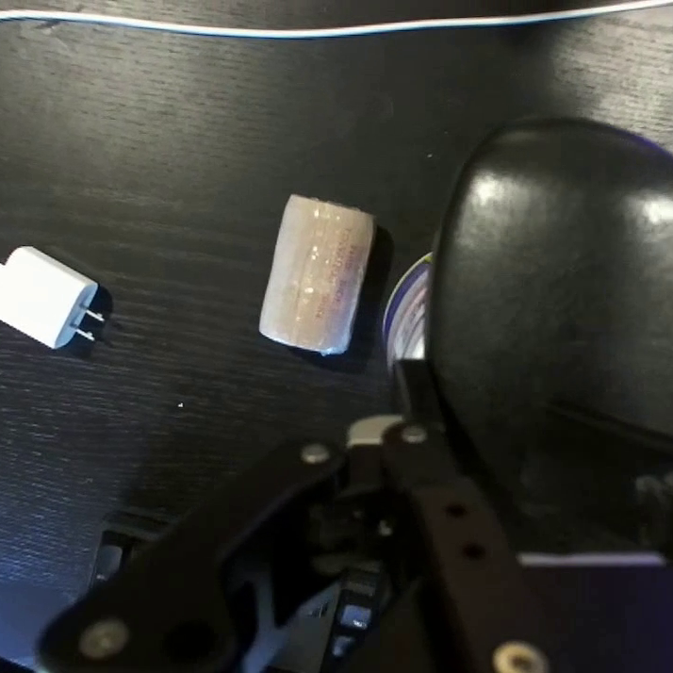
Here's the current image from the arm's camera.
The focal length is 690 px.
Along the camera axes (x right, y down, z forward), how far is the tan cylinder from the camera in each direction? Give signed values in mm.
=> [-18, -35, 361]
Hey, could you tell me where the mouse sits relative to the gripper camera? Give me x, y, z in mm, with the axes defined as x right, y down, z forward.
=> [51, -14, 149]
